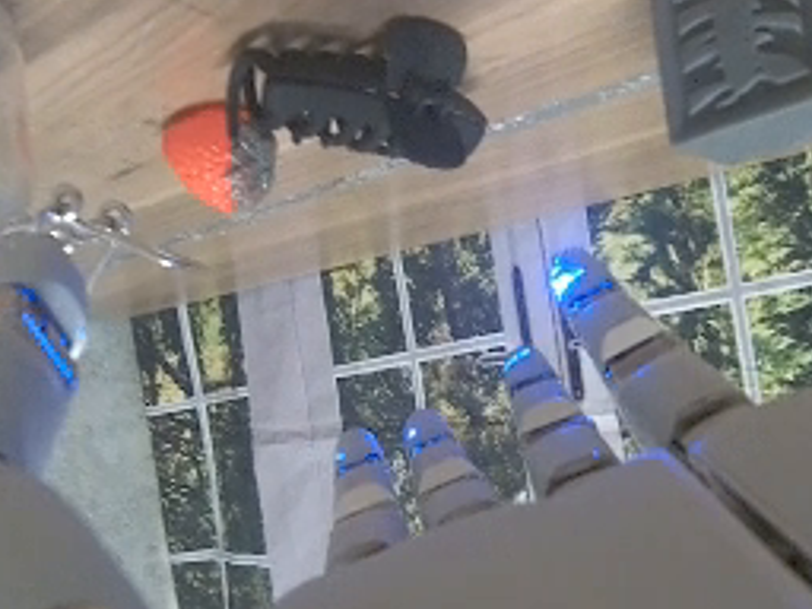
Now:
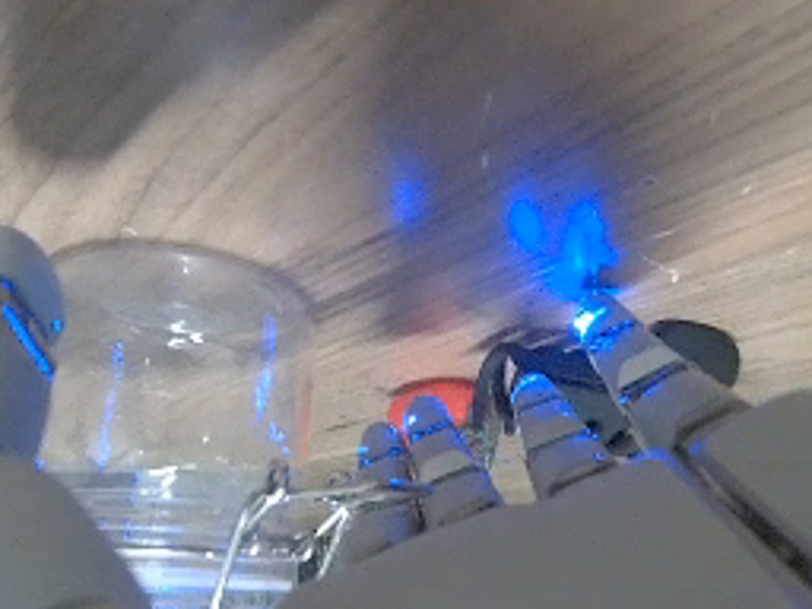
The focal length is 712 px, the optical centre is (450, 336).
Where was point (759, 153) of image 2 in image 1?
out of view
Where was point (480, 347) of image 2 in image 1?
[227, 57]
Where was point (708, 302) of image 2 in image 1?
out of view
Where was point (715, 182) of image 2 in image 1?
out of view
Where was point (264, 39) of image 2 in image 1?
out of view
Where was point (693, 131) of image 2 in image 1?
out of view
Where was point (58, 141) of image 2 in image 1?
out of view
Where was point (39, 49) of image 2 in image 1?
out of view
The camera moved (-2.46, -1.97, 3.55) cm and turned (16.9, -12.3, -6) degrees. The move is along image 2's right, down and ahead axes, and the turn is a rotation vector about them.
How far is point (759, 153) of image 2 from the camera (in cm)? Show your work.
Match in image 1: out of view, so can't triangulate
Estimated depth: about 14.2 cm
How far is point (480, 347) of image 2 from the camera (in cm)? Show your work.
Match in image 1: (227, 57)
Lens distortion: small, but non-square pixels can throw off triangulation
Estimated depth: about 24.6 cm
